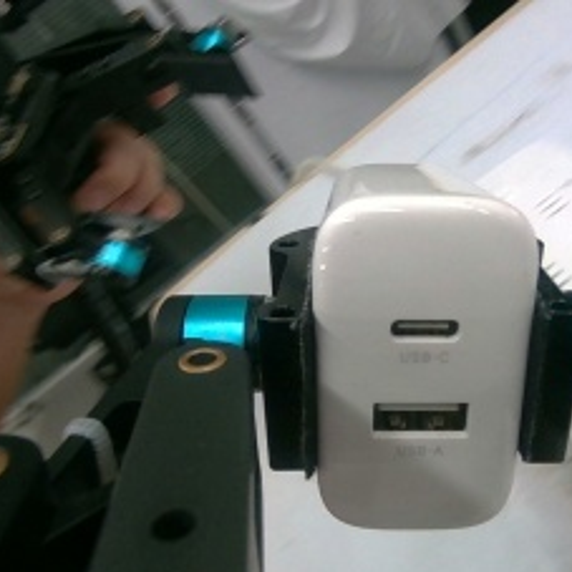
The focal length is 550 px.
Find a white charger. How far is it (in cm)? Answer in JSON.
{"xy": [427, 248], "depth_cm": 7.6}
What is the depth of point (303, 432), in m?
0.08
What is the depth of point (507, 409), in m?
0.08
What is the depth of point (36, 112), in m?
0.23
